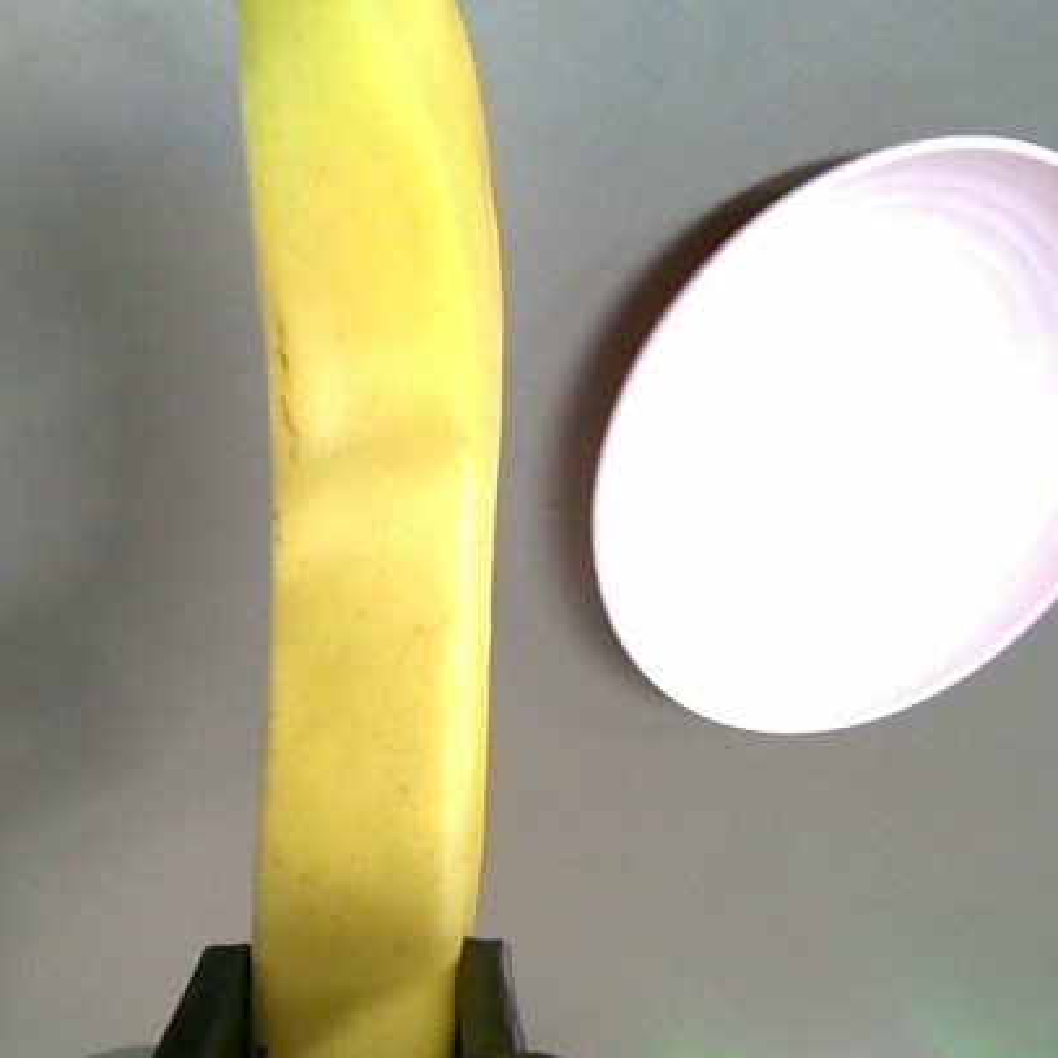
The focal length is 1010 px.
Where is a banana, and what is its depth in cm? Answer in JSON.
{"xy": [375, 240], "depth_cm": 12.6}
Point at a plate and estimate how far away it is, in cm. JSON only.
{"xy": [877, 435], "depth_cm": 33.0}
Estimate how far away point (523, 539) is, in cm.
32.7
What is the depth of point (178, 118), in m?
0.25
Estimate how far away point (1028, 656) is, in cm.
40.7
